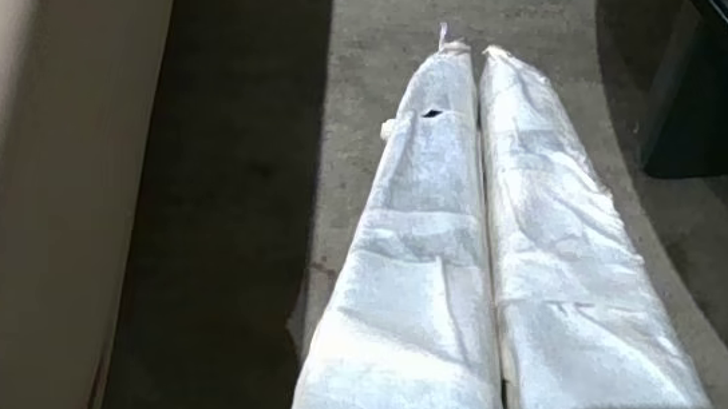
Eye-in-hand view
Looking at this photo, is point <38, 84> farther from the camera than point <680, 62>? Yes or no?
Answer:
no
How far is it from point <83, 364> over to point <680, 62> (mm)? A rough figure will do.
Answer:
447 mm
In terms of distance to the camera, which is greater: point <569, 52> or point <86, 390>?
Answer:
point <569, 52>
